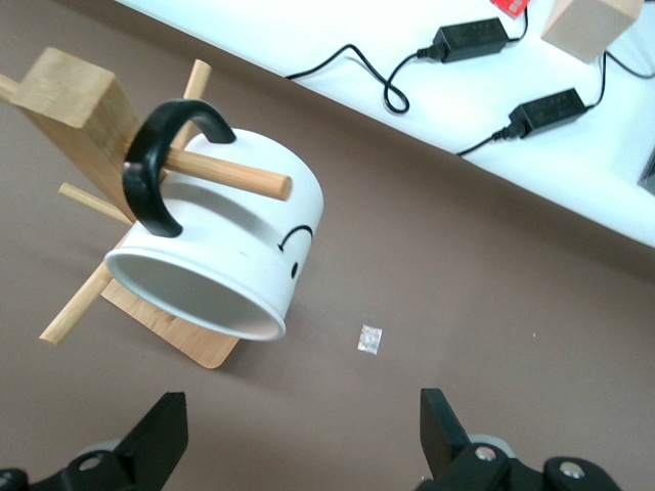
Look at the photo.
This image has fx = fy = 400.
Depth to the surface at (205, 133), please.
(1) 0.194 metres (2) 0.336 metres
1
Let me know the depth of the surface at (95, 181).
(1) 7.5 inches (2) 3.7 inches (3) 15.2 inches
1
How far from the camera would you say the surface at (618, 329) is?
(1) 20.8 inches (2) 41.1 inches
1
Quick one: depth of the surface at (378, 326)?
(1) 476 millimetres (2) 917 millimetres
1
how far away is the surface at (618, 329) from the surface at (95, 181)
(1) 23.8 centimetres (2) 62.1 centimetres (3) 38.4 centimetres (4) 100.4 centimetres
2
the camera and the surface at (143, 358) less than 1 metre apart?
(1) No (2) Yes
2
